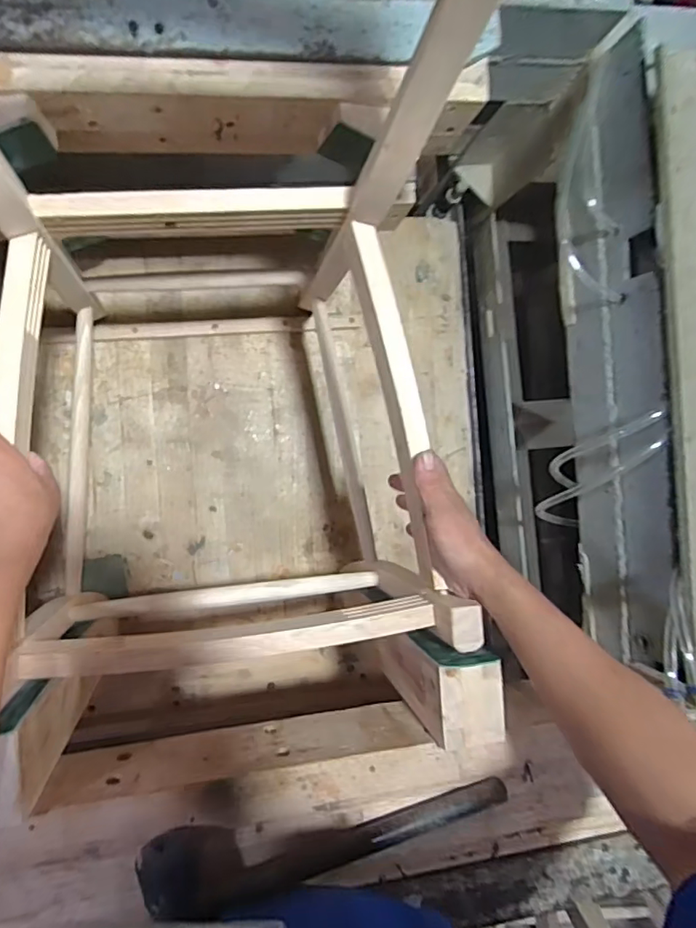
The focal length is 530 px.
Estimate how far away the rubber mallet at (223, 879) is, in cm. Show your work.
Edge pixels: (137, 857), (508, 799)
Physical size ~ 33.7 cm
Apparent size = sqrt((508 - 137)**2 + (857 - 799)**2) = 376 px
Distance from the camera = focal length * physical size / apparent size = 530 * 33.7 / 376 = 47.5 cm
